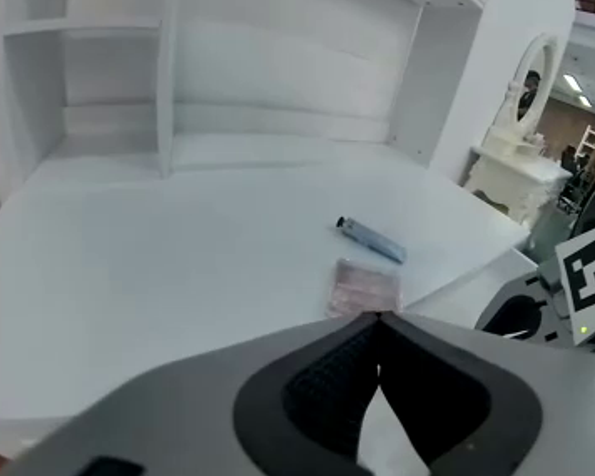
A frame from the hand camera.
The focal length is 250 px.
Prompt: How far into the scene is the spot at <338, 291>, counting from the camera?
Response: 29.0cm

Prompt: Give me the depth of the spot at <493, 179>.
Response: 109.8cm

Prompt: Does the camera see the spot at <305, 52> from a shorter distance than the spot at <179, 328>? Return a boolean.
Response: false

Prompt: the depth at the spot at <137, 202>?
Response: 38.1cm

